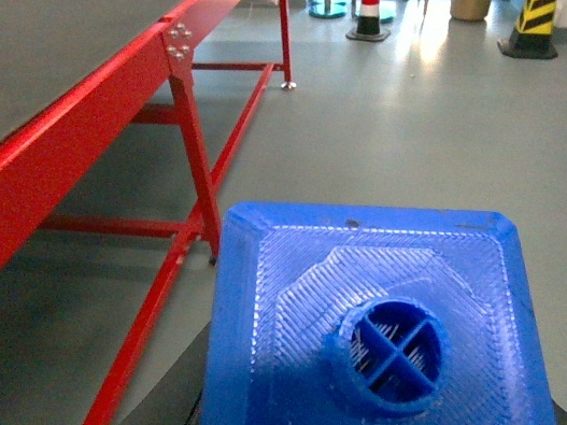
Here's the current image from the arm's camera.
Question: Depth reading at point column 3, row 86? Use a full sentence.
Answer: By my estimate, point column 3, row 86 is 714 millimetres from the camera.

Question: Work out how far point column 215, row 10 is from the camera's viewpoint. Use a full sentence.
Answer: Along the camera's viewing axis, point column 215, row 10 is 1280 millimetres out.

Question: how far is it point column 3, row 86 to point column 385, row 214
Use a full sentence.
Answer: A string stretched from point column 3, row 86 to point column 385, row 214 would measure 818 millimetres.

